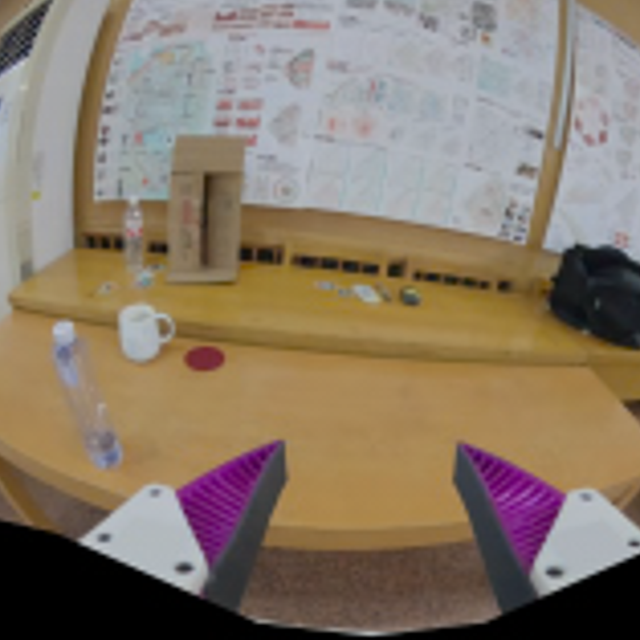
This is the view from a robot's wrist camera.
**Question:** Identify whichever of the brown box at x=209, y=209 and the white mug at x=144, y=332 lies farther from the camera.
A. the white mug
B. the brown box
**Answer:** B

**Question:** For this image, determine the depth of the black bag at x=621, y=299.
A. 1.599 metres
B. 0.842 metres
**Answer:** B

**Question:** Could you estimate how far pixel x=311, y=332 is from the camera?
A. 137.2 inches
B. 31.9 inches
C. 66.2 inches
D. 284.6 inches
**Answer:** B

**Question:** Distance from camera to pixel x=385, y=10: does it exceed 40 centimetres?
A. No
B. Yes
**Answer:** B

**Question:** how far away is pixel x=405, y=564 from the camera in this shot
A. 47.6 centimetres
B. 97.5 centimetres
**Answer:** B

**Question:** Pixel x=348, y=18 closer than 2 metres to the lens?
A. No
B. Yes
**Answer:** B

